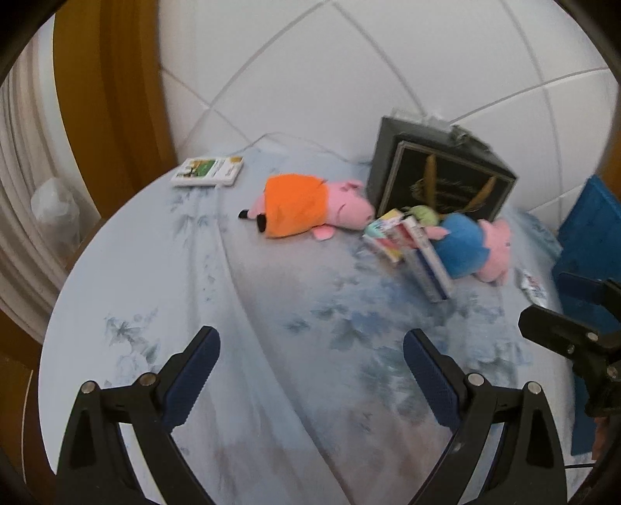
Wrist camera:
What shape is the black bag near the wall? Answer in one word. Rectangular
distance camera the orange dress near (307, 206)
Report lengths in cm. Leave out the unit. 36.0
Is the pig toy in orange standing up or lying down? Lying on its side
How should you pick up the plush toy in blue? Grip its soft body gently
